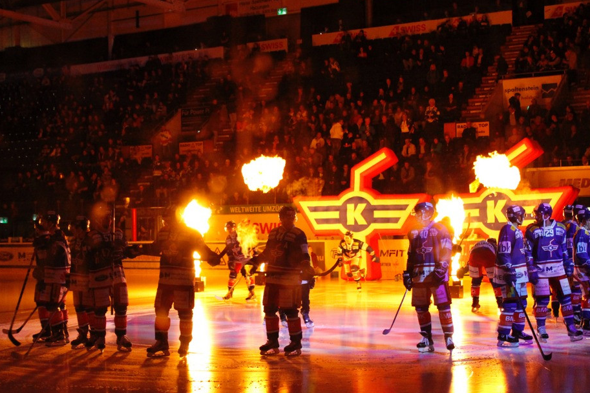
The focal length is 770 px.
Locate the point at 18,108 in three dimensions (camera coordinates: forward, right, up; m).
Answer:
(37.89, -13.60, 4.34)

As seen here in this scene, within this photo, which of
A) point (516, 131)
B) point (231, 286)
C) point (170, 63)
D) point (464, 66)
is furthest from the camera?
point (170, 63)

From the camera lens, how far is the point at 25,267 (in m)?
32.2

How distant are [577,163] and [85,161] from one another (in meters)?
19.9

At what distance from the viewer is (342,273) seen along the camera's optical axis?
25225mm

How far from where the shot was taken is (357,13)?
34.0 m

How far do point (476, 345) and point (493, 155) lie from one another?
899 cm

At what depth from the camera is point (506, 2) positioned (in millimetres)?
31036

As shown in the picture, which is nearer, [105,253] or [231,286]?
[105,253]

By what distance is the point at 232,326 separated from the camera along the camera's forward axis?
13.9 m

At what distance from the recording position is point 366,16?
111 ft

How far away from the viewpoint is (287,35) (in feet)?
119

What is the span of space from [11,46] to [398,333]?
37.3 m

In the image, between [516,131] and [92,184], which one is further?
[92,184]

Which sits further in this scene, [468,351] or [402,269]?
[402,269]

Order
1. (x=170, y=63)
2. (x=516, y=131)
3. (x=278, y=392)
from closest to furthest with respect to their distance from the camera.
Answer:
(x=278, y=392)
(x=516, y=131)
(x=170, y=63)

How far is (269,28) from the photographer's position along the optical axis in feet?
121

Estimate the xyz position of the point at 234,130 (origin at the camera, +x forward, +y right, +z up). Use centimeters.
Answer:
(3067, -241, 260)

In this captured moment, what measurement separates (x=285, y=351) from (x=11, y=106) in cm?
3173

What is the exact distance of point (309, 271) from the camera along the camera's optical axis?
35.8 ft

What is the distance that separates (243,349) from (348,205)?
13343mm

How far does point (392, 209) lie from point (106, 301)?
13.7 meters

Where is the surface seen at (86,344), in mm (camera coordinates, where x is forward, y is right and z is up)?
(11361, -3074, -2191)
